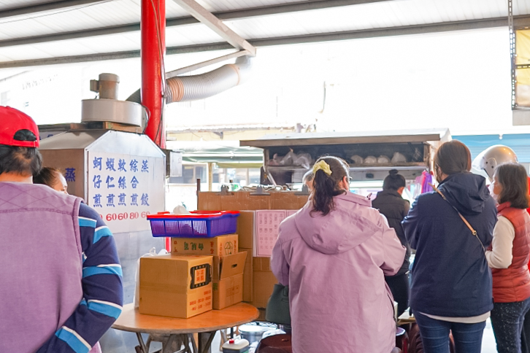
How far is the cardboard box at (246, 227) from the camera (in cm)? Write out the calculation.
Edge pixels: (246, 210), (244, 248)
Real span ≈ 27.8 cm
Apparent span = √((246 - 244)² + (248 - 210)²) = 38 px
Focal length ≈ 500 px
Distance from the camera = focal length · real span / apparent span = 500 · 27.8 / 38 = 365.8 cm
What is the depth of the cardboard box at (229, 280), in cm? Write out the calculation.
Edge pixels: (230, 254), (228, 306)
Real span ≈ 35.1 cm
Apparent span = √((230 - 228)² + (306 - 254)²) = 52 px
Distance from the camera = focal length · real span / apparent span = 500 · 35.1 / 52 = 337.5 cm
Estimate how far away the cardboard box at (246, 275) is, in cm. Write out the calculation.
Edge pixels: (245, 248), (249, 302)
Real span ≈ 38.6 cm
Apparent span = √((249 - 245)² + (302 - 248)²) = 54 px
Distance from the camera = focal length · real span / apparent span = 500 · 38.6 / 54 = 357.4 cm
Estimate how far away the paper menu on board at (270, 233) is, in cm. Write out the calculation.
Edge pixels: (269, 209), (269, 256)
Real span ≈ 33.4 cm
Apparent span = 256 - 209 = 47 px
Distance from the camera = focal length · real span / apparent span = 500 · 33.4 / 47 = 355.3 cm
